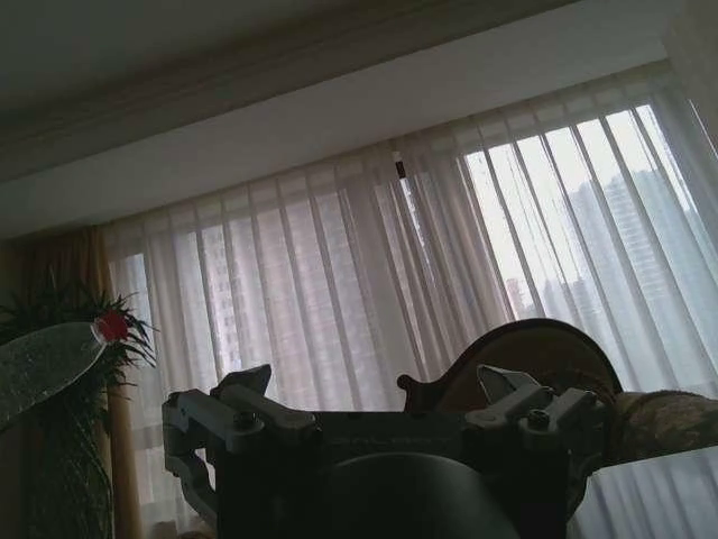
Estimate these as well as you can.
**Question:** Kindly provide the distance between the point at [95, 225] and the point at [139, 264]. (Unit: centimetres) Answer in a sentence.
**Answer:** The distance from the point at [95, 225] to the point at [139, 264] is 37 centimeters.

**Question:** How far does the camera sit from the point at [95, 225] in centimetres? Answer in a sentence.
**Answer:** The point at [95, 225] sits 279 centimeters from the camera.

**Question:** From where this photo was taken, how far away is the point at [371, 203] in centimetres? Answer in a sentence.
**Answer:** The distance from the camera to the point at [371, 203] is 266 centimeters.

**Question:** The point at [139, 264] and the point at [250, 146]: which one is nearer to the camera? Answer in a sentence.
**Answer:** Between the point at [139, 264] and the point at [250, 146], the lens is nearest to the point at [250, 146].

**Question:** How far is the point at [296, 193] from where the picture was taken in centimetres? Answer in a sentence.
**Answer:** Judging by eye, the point at [296, 193] is 275 centimeters from the camera.

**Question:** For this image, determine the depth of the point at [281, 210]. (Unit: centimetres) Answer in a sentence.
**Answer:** The camera is separated from the point at [281, 210] by 274 centimeters.

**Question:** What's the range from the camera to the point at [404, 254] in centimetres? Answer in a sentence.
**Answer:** The camera is separated from the point at [404, 254] by 257 centimeters.

